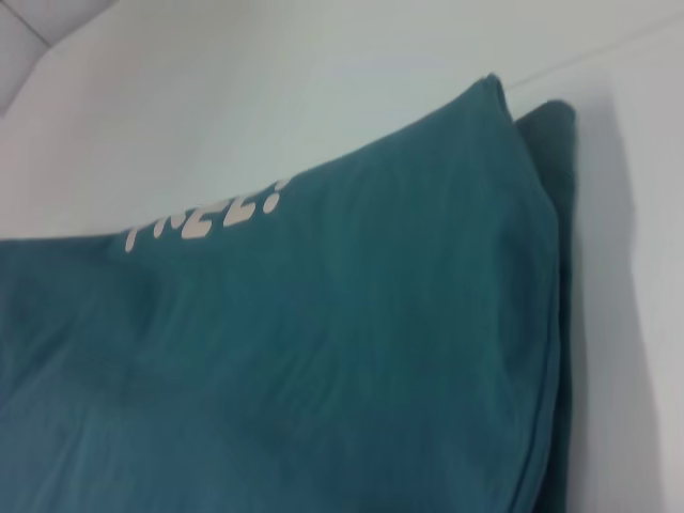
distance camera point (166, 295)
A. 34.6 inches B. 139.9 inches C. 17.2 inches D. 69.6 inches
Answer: C
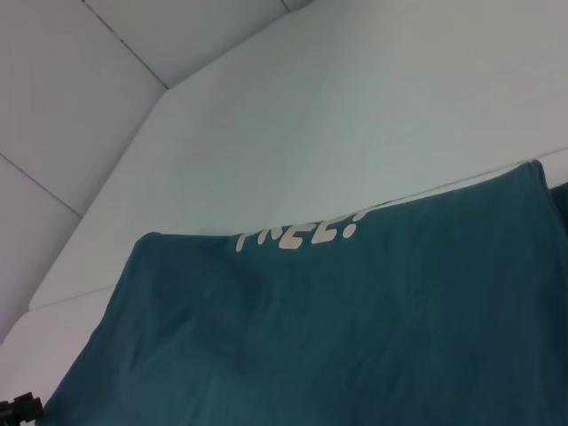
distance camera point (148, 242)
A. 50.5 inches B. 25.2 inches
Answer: B
